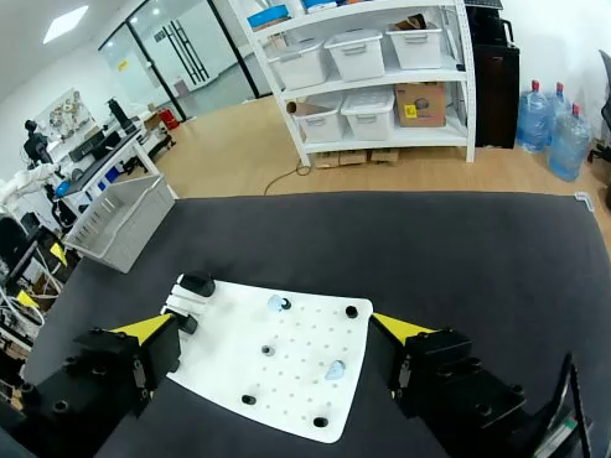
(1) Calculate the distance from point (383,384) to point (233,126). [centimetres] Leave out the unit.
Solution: 317.9
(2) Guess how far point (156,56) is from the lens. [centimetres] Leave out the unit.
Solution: 294.0
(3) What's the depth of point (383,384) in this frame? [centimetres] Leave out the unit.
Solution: 21.2
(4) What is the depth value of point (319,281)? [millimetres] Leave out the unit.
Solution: 317
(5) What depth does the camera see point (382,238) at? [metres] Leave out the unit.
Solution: 0.329
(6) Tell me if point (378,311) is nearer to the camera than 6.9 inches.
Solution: No
